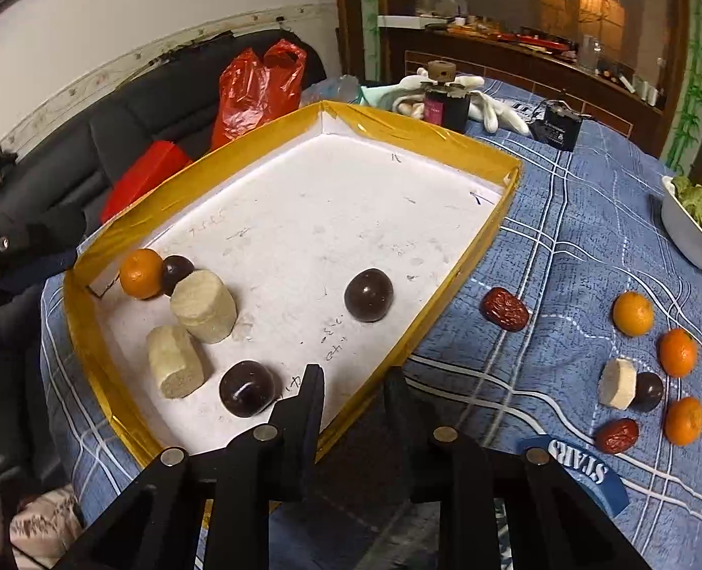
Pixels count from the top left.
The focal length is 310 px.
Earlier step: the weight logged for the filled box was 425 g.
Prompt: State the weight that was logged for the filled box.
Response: The logged weight was 425 g.

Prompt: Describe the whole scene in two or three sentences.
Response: A shallow white box with yellow-taped edges sits on a blue patterned tablecloth, holding one small orange fruit, three dark round items and two pale cylindrical pieces. To the right of it on the cloth are more small orange fruits, two wrinkled red dates, another pale piece and another dark round item. A black couch with red bags is behind the box on the left, and white gloves and a bowl of greens are also on the table.

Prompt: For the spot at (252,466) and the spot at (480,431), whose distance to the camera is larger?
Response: spot at (480,431)

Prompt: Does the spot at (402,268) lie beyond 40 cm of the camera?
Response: no

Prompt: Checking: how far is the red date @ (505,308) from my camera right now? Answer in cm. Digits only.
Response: 16.3

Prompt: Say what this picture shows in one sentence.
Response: A gripper with two black fingers reaches over a table with a blue cloth, where a shallow white box edged in yellow tape holds an orange fruit, dark round items and pale cylindrical pieces.

